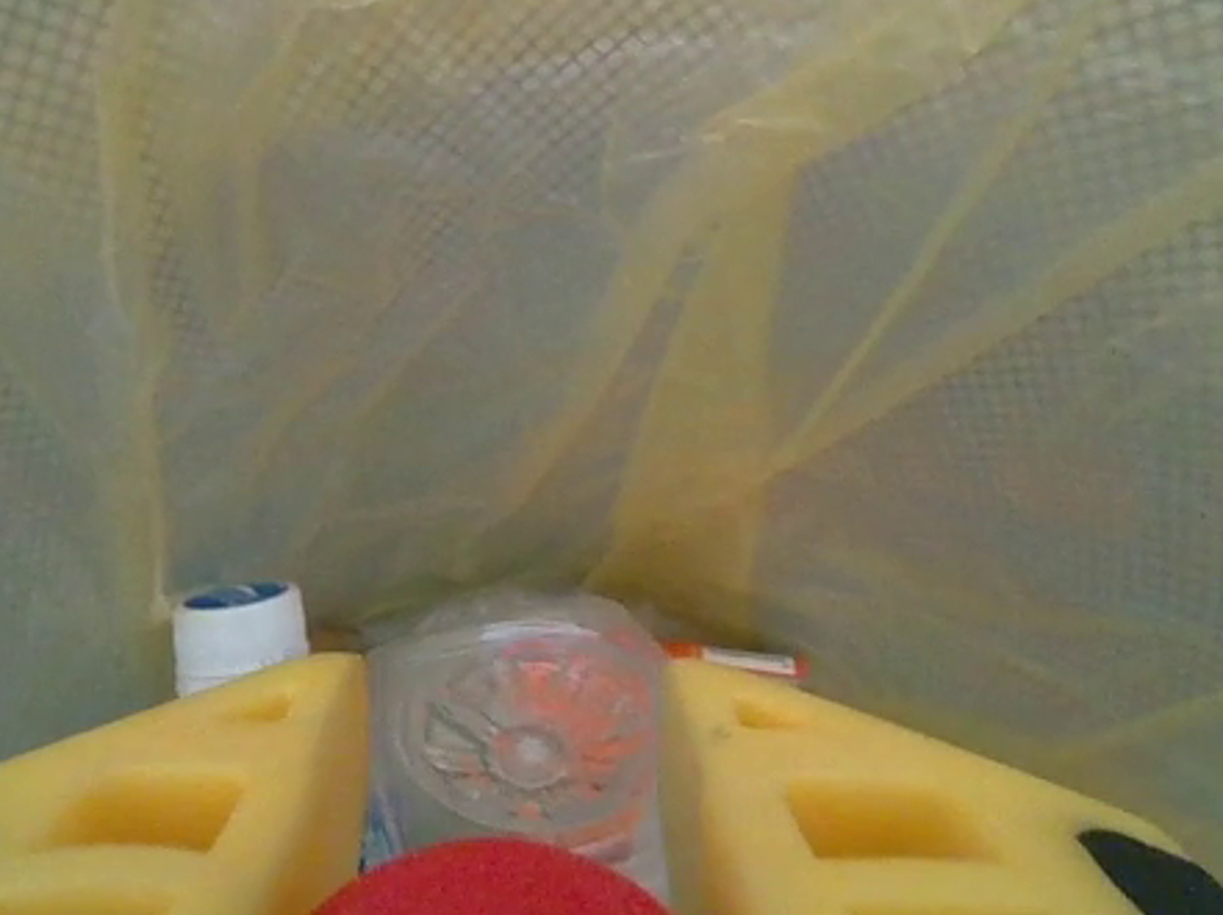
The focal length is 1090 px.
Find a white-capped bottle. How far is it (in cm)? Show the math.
Pixel: (239, 630)
Edges: (176, 651), (302, 609)
Size in the image = √((302 - 176)² + (651 - 609)²) = 133 px
True size ≈ 2.9 cm
Distance from the camera = focal length × true size / size in the image = 1090 × 2.9 / 133 = 23.8 cm
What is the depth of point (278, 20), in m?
0.14
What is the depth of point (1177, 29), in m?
0.12
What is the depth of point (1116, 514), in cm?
17.6
